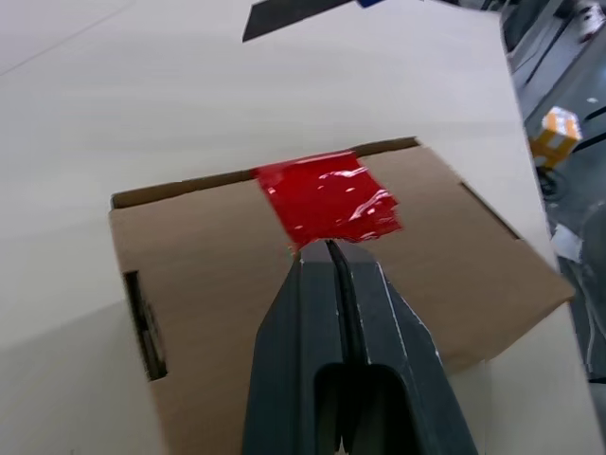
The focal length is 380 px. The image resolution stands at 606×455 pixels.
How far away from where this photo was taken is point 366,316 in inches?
2.52

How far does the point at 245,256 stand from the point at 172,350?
1.49 inches

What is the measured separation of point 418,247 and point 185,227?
8.4 centimetres

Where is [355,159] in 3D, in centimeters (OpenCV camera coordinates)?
(2.4, -3.2, 17.1)

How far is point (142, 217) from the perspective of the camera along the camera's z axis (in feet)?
0.424

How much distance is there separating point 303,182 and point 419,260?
5.6 cm

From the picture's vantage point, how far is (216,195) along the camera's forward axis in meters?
0.140

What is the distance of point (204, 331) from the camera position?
0.326ft

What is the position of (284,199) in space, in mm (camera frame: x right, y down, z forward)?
(-7, -12, 146)

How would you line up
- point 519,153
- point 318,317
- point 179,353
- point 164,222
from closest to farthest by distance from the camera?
point 318,317 < point 179,353 < point 164,222 < point 519,153

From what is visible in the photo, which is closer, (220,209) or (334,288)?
(334,288)

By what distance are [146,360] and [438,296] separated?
9.0cm

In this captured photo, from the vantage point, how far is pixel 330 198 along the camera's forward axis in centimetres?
15.1

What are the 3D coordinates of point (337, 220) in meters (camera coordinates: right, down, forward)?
(0.013, -0.004, 0.143)

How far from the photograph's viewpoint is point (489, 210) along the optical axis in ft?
0.503

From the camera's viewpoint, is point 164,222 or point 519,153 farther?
point 519,153

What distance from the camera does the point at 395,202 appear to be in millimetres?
155

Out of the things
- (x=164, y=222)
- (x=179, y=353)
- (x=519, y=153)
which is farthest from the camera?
(x=519, y=153)

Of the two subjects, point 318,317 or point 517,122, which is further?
point 517,122

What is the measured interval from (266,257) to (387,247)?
0.046 meters

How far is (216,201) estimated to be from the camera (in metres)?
0.137

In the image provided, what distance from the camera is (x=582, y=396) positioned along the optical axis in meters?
0.182
